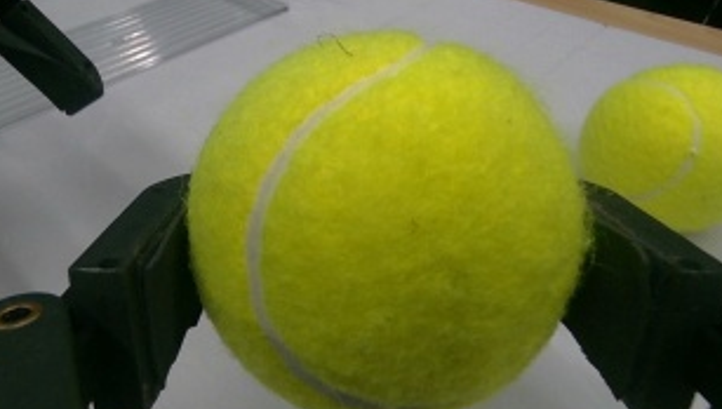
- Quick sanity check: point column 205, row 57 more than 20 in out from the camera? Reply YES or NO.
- NO
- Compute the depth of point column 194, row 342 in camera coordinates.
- 17.6 cm
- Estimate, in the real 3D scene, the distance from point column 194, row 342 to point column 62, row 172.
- 12.6 cm
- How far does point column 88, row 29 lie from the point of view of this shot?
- 27.8 cm
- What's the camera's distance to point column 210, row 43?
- 34.3 cm
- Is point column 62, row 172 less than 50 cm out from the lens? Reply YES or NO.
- YES
